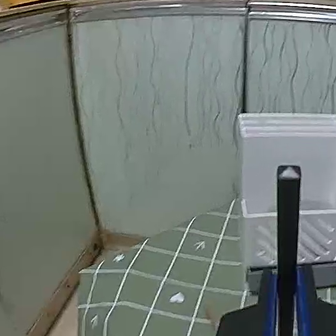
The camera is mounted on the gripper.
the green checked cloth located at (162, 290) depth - 41.4 cm
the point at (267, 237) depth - 36.0 cm
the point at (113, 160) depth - 101.2 cm
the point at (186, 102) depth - 86.0 cm
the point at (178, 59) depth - 82.2 cm
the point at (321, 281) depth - 37.5 cm
